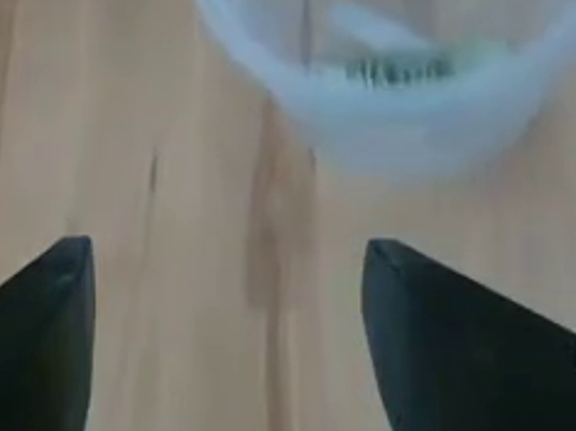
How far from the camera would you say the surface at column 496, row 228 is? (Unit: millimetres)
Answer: Looks like 252 mm.
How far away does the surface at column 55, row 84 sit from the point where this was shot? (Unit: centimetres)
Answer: It's about 29.5 cm away.
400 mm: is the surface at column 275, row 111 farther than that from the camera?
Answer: No.
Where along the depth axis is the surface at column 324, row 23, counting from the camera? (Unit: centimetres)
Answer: It's about 28.5 cm away.
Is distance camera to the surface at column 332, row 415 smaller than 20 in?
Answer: Yes.
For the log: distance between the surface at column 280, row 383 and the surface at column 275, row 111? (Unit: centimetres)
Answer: Roughly 9.1 cm.
